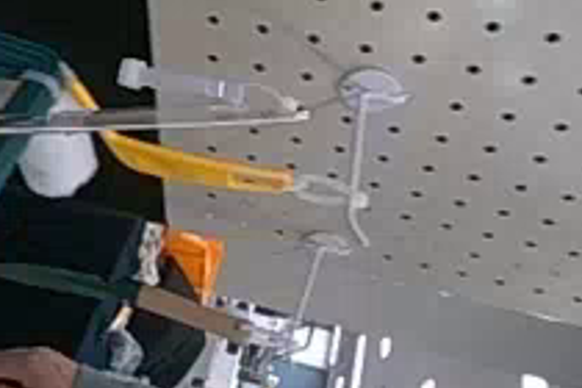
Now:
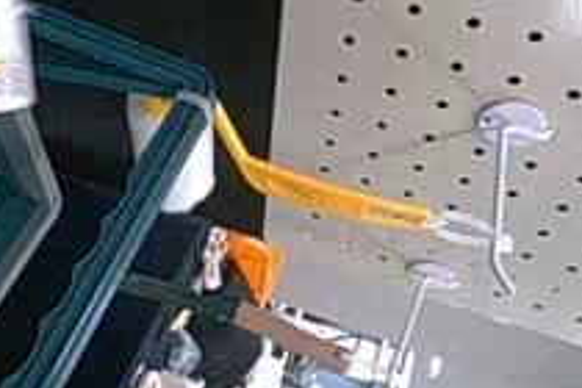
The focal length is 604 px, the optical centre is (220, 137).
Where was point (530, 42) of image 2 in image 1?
[373, 12]
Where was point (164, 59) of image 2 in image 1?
[7, 40]
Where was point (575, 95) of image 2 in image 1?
[420, 60]
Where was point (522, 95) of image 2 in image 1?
[375, 62]
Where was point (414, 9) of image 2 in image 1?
out of view
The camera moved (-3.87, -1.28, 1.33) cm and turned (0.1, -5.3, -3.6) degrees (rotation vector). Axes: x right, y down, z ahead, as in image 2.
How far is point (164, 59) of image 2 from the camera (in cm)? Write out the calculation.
Same point in image 1: (7, 40)
Lens distortion: small
Without the rotation = (7, 40) rotated by (-0.1, 5.3, 3.6) degrees = (74, 33)
Disparity in x = 74 - 164 = -90 px
Pixels from centre = 74 - 220 = -146 px
Depth = (focal length · move right - pixels from centre · move ahead) / disparity = (604 · (-3.87) - (-146) · 1.33) / (-90) = (-2337.48 - (-194.18)) / (-90) = -2143.3 / (-90) = 23.8 cm
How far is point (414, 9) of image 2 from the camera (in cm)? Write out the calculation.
Same point in image 1: out of view, so can't triangulate
Depth by eye ≈ 30.5 cm
